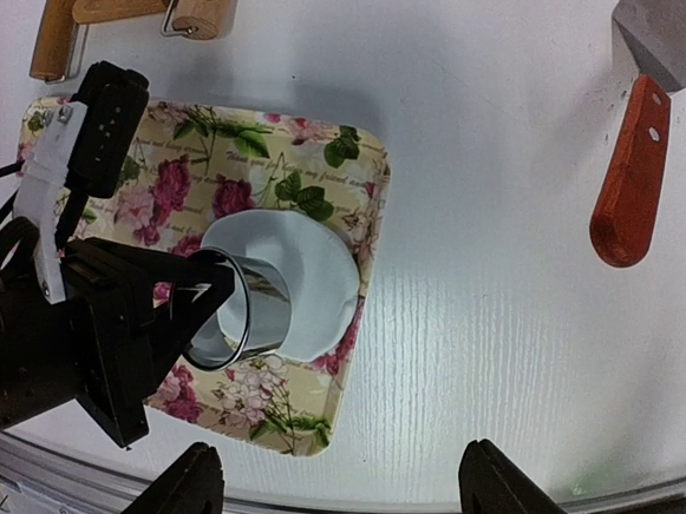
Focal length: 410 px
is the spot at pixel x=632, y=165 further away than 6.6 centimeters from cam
yes
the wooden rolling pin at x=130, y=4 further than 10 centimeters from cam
yes
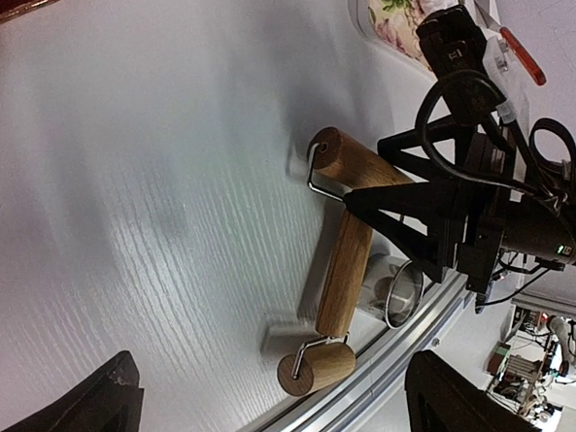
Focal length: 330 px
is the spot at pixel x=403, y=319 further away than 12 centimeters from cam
yes
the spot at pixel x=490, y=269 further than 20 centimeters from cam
no
